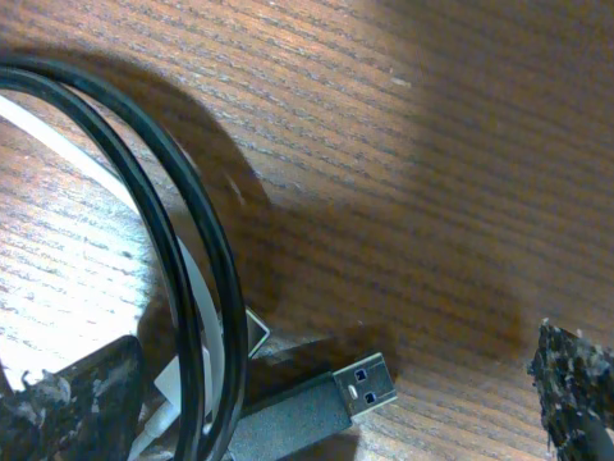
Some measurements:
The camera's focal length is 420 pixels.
measured depth of the USB plug at pixel (353,382)	9.4 cm.
nearer the camera, the spot at pixel (246,124) or the spot at pixel (40,421)	The spot at pixel (40,421).
the spot at pixel (40,421)–the USB plug at pixel (353,382) distance	5.9 cm.
point-to-point distance the spot at pixel (186,54)–the spot at pixel (564,433)	11.4 cm.
